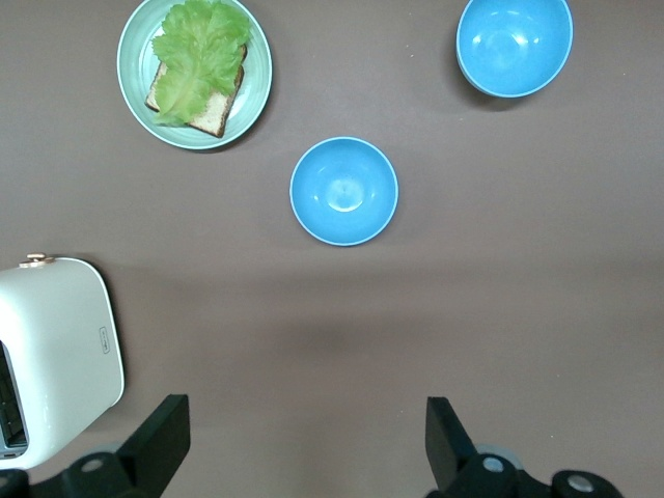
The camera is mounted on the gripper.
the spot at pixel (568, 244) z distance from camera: 554 millimetres.
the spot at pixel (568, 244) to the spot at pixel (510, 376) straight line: 206 millimetres.
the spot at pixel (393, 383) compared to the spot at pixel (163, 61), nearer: The spot at pixel (163, 61).
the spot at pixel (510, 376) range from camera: 588 millimetres.
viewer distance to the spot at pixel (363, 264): 568 millimetres.
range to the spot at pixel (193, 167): 553 millimetres.
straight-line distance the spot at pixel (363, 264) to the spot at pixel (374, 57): 274 millimetres.
